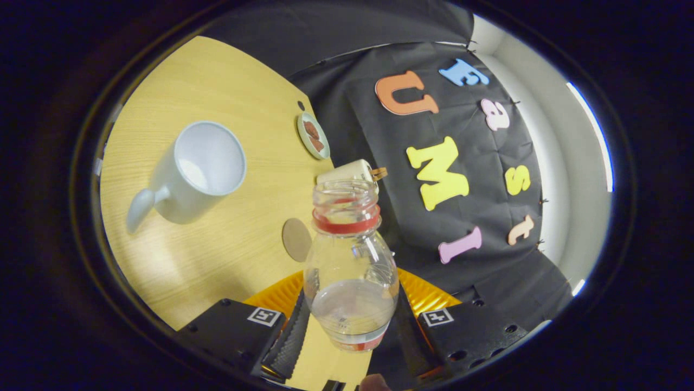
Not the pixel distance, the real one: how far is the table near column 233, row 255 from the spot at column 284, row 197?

184 millimetres

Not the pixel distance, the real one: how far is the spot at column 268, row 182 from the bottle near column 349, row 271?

296 millimetres

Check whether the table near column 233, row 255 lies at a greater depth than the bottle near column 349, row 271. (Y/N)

Y

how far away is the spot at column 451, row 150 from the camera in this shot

777 millimetres

